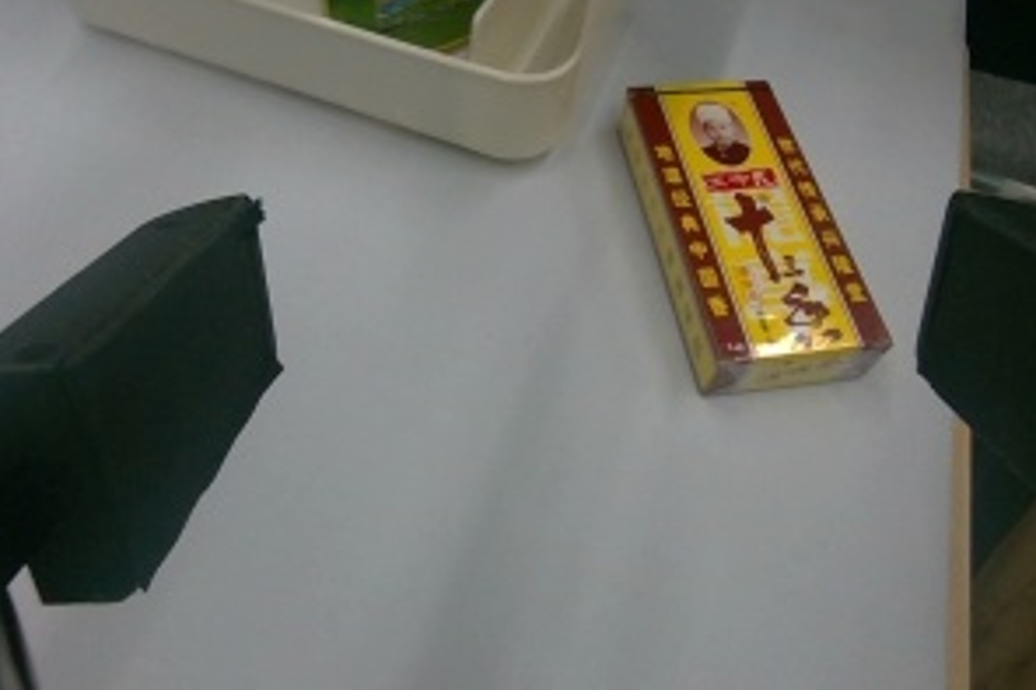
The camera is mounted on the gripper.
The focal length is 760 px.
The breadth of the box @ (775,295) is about 2.5 inches.
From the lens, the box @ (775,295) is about 9.6 inches away.
